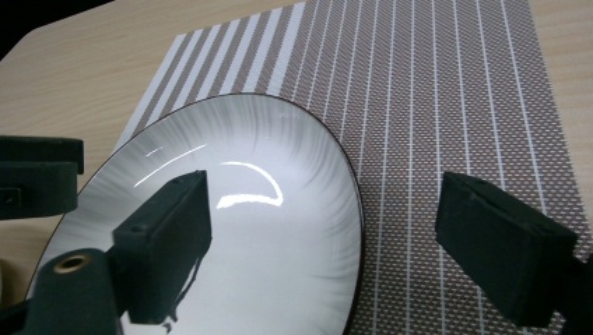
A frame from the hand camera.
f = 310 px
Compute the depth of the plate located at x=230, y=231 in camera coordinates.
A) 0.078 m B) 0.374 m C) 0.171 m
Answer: C
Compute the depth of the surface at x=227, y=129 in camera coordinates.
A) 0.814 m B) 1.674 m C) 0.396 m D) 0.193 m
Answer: D
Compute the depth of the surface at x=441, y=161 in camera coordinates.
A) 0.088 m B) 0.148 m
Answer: B
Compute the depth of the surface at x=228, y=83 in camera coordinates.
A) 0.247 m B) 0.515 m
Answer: A
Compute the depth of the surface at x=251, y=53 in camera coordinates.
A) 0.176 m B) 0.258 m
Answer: B
